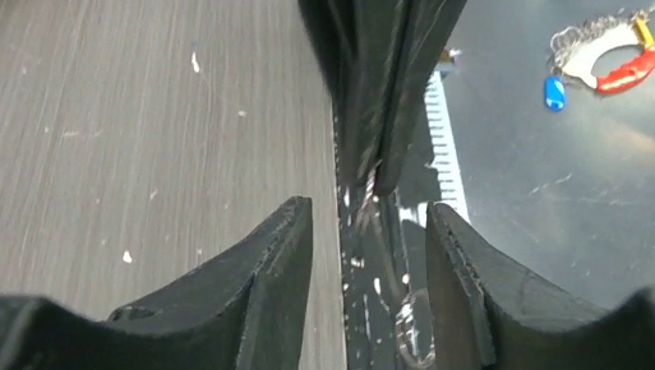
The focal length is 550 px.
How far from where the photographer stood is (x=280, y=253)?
10.4cm

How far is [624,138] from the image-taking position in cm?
59.9

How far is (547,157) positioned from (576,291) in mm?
150

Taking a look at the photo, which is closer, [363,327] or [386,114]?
[386,114]

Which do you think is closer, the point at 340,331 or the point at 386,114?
the point at 386,114

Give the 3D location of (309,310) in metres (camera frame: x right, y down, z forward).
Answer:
(-0.014, 0.109, 0.496)

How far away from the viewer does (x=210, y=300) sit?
0.272 feet

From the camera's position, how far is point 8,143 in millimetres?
569

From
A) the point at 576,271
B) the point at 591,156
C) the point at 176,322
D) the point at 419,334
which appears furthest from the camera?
the point at 591,156

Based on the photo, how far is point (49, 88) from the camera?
1.979 feet

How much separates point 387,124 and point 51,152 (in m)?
0.495

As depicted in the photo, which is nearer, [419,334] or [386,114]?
[386,114]

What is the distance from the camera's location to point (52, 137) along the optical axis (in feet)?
1.884

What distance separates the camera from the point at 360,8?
148 millimetres

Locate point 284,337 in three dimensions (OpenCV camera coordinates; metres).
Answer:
(-0.008, 0.029, 0.109)

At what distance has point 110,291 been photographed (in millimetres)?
500

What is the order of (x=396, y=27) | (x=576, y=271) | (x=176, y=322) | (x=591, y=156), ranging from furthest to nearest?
(x=591, y=156), (x=576, y=271), (x=396, y=27), (x=176, y=322)

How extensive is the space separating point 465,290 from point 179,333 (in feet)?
0.152

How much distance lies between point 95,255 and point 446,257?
47.4 cm

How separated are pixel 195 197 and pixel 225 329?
1.616 feet

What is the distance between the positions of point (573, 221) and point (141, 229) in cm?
42.2

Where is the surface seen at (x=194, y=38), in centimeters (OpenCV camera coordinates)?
(-15.4, -17.1, 64.8)

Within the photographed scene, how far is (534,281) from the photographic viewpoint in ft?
0.289
